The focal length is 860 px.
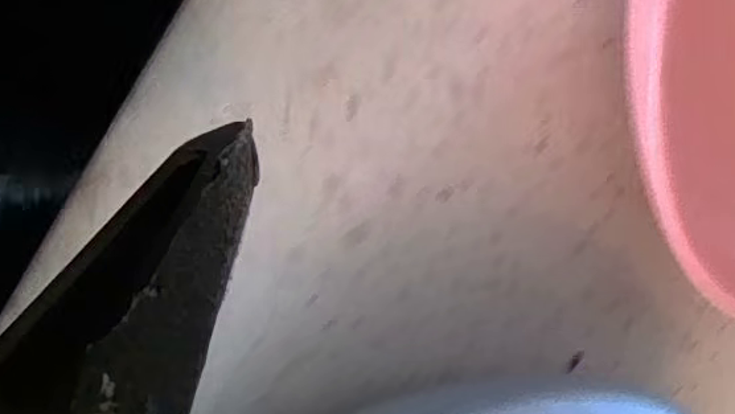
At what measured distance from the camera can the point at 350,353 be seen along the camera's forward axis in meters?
0.173

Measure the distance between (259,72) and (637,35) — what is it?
62 mm

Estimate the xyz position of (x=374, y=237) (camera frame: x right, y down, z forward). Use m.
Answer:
(0.002, 0.006, 0.162)

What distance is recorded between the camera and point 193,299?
0.108 m

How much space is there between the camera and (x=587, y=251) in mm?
194

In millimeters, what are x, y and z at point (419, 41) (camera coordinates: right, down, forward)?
(9, -28, 147)

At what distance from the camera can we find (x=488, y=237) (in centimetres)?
17.8

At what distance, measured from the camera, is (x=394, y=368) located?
18.1 centimetres

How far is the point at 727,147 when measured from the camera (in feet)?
0.610

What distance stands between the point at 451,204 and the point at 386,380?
0.041m

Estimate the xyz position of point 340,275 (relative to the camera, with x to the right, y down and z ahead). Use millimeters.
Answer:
(-5, 13, 162)

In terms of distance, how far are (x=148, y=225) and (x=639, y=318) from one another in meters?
0.150

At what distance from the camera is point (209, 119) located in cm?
13.5

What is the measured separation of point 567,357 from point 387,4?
0.357ft

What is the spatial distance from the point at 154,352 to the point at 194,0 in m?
0.054

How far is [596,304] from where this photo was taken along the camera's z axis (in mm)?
205

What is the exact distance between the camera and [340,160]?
0.151 m

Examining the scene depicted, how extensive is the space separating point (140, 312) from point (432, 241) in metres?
0.085

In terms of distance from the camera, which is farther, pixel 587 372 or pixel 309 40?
pixel 587 372

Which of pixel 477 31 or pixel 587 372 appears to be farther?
pixel 587 372
